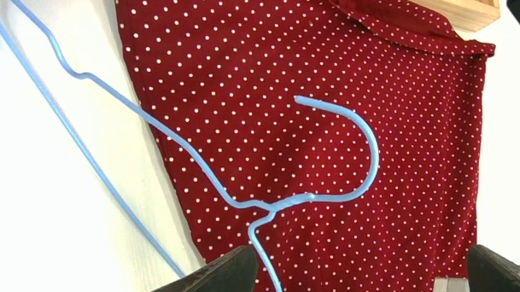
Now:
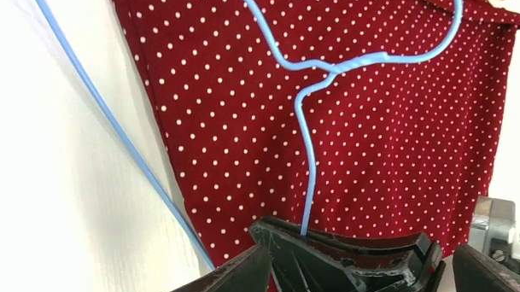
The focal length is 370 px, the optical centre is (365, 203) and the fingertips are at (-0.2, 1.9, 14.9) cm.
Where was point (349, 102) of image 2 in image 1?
[330, 138]
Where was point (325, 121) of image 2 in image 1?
[310, 157]
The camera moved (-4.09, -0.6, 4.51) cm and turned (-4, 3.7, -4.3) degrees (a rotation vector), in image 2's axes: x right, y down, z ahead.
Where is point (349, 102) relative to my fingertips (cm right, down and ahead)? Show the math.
Match in image 1: (330, 138)
Lens distortion: small
With the camera's turn undone = (330, 138) rotated by (4, -3.7, 4.3) degrees = (311, 107)
Disparity in x = 311 - 349 = -38 px
Pixels from centre = 311 - 365 = -54 px
Depth = (focal length * move right - pixels from centre * move ahead) / disparity = (370 * (-4.09) - (-54) * 4.51) / (-38) = (-1513.3 - (-243.54)) / (-38) = -1269.76 / (-38) = 33.4 cm
Right of the camera = (x - centre x) * depth / focal length = (349 - 365) * 33.4 / 370 = -1.4 cm
Down from the camera = (y - centre y) * depth / focal length = (102 - 203) * 33.4 / 370 = -9.1 cm
Offset = (right, down, depth) - fingertips = (-1.4, -9.1, 33.4) - (-0.2, 1.9, 14.9) = (-1.2, -11.0, 18.5) cm
Between the fingers? no
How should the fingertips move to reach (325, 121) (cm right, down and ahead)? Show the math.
Match in image 1: (310, 157)
Lens distortion: small
With the camera's turn undone = (310, 157) rotated by (4, -3.7, 4.3) degrees = (289, 125)
Disparity in x = 289 - 325 = -36 px
Pixels from centre = 289 - 365 = -76 px
Depth = (focal length * move right - pixels from centre * move ahead) / disparity = (370 * (-4.09) - (-76) * 4.51) / (-36) = (-1513.3 - (-342.76)) / (-36) = -1170.54 / (-36) = 32.5 cm
Right of the camera = (x - centre x) * depth / focal length = (325 - 365) * 32.5 / 370 = -3.5 cm
Down from the camera = (y - centre y) * depth / focal length = (121 - 203) * 32.5 / 370 = -7.2 cm
Offset = (right, down, depth) - fingertips = (-3.5, -7.2, 32.5) - (-0.2, 1.9, 14.9) = (-3.3, -9.1, 17.6) cm
Between the fingers? no
